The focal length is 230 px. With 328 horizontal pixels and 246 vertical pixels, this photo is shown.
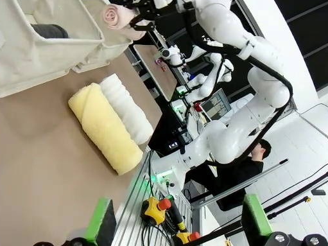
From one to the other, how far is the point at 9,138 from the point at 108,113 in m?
0.238

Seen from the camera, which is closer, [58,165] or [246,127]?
[58,165]

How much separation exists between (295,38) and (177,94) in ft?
10.645

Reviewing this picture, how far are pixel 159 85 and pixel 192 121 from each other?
0.667 metres

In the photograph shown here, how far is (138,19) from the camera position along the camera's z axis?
0.619 m

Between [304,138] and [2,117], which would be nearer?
[2,117]

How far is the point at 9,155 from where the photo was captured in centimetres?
29.8

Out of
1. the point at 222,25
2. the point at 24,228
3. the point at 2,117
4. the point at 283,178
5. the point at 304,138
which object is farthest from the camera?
the point at 304,138

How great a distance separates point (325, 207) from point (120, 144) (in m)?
2.819

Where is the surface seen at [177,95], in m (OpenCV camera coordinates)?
(0.156, -0.302, 2.588)

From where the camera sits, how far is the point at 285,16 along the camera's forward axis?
13.077ft

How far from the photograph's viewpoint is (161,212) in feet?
2.598

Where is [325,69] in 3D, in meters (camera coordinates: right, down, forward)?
(3.487, -1.235, 4.118)

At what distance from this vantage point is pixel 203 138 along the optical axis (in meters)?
1.024

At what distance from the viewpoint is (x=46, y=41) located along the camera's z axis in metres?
0.294

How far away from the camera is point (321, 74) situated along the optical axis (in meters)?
4.169

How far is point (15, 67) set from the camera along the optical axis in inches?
11.77
